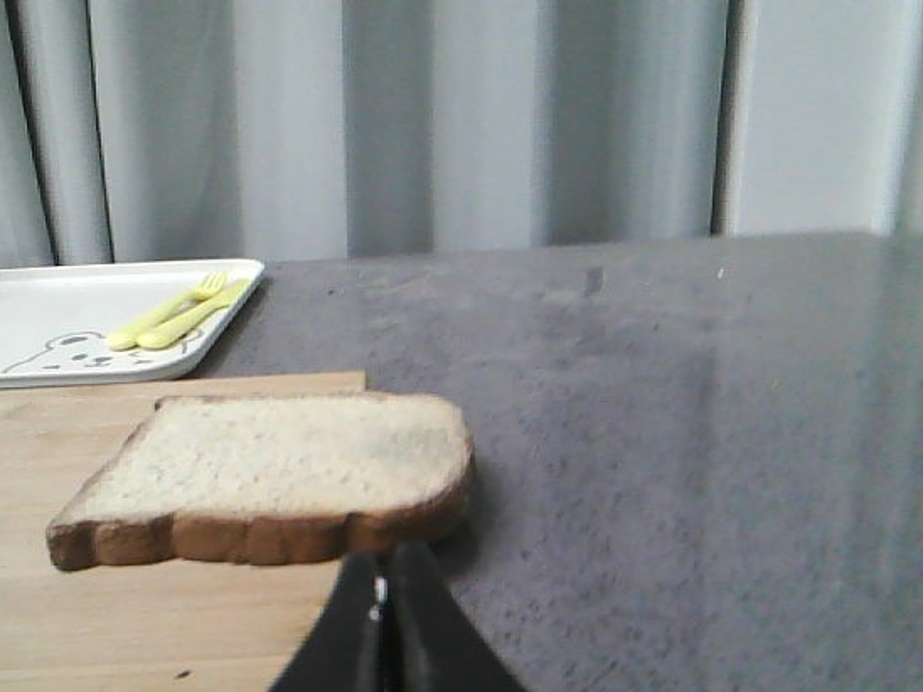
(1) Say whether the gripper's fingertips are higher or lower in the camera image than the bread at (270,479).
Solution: Lower
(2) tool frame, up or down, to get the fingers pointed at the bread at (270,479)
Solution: Down
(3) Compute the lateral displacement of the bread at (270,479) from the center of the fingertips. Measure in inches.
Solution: Left: 1.7 inches
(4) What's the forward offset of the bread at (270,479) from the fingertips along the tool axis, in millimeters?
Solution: 166 millimeters
